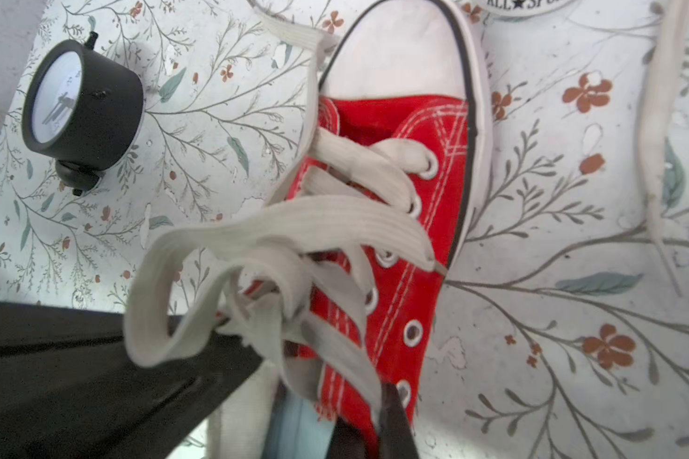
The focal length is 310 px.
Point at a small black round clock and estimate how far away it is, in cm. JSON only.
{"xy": [84, 93], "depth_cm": 22.4}
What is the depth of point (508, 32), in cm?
15.1
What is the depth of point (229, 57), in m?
0.227
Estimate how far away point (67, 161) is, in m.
0.255
